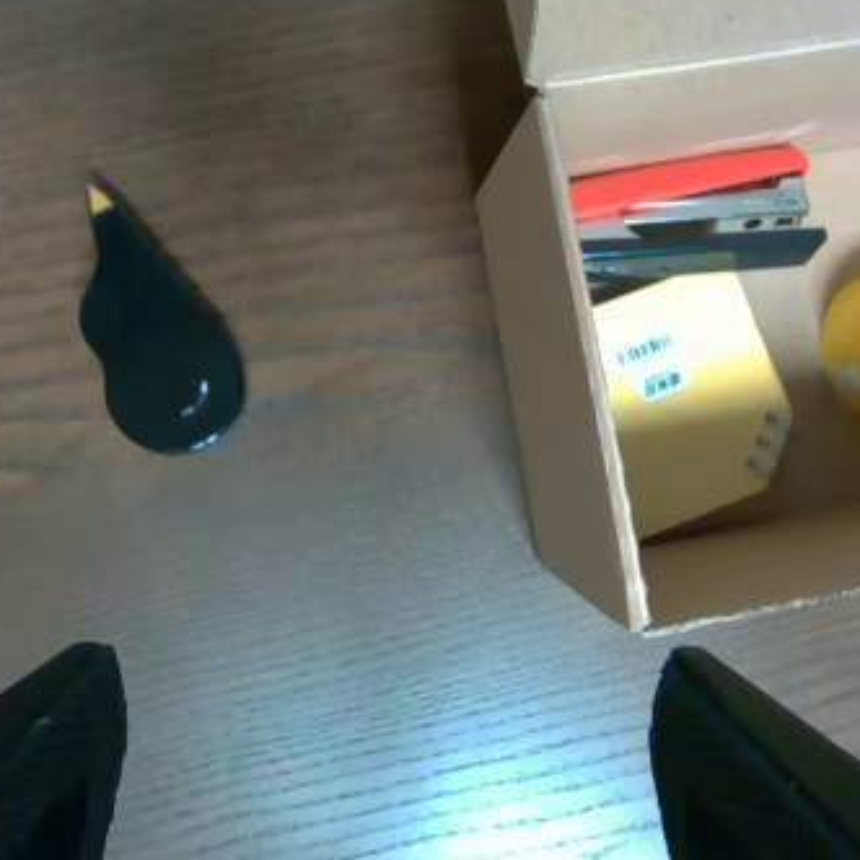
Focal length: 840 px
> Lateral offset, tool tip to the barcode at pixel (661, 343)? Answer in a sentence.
Lining my fingers up with the barcode at pixel (661, 343) takes a sideways move of 9.7 cm to the right.
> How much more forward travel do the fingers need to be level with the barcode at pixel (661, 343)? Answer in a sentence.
The remaining forward travel before the fingers are even with the barcode at pixel (661, 343) is 19.8 cm.
